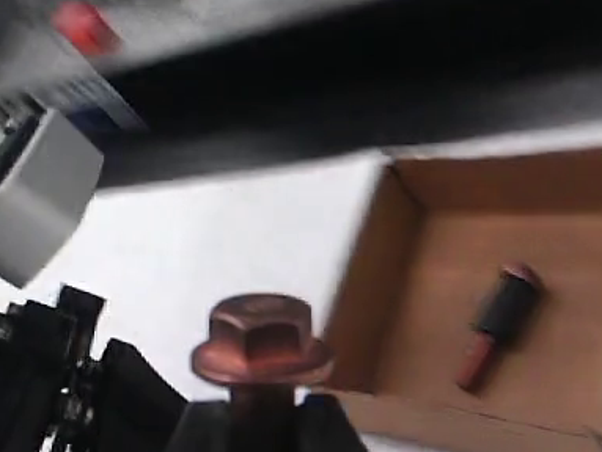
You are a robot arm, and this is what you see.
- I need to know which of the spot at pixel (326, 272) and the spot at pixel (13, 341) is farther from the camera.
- That would be the spot at pixel (326, 272).
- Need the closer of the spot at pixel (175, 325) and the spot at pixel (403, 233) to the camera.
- The spot at pixel (403, 233) is closer to the camera.
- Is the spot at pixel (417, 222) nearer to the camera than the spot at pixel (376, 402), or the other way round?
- The closer one is the spot at pixel (376, 402).
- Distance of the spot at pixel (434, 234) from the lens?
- Its depth is about 536 mm.
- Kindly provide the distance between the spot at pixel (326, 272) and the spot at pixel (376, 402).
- About 189 mm apart.
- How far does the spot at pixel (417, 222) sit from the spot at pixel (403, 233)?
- approx 19 mm
